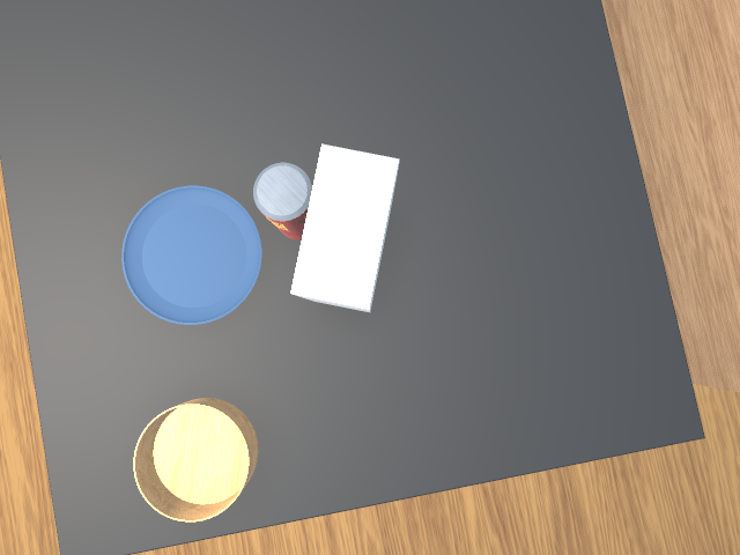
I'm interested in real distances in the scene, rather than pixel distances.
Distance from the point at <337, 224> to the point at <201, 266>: 0.247 meters
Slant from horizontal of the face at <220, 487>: 0°
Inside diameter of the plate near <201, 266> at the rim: 0.149 meters
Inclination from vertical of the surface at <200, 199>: 69°
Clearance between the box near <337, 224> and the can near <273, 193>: 0.007 meters
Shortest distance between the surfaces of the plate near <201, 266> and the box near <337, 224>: 0.064 meters
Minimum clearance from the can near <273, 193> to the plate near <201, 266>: 0.022 meters
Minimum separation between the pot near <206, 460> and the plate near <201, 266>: 0.080 meters
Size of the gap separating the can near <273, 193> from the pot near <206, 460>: 0.192 meters
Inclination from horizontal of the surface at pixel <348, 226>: 0°
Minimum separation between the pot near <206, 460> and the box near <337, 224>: 0.143 meters
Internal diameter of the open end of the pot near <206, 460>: 0.113 meters
